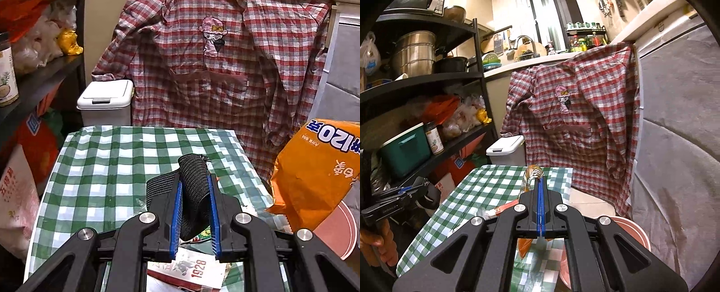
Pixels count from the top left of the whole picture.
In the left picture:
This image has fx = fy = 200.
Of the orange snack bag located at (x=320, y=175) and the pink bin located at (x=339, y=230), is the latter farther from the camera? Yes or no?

Yes.

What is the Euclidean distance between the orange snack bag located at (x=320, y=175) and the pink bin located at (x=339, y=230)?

36.6 cm.

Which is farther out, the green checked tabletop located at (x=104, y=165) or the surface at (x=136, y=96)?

The surface at (x=136, y=96).

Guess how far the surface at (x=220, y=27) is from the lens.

62.2 cm.

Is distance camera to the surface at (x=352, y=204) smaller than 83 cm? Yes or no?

Yes.

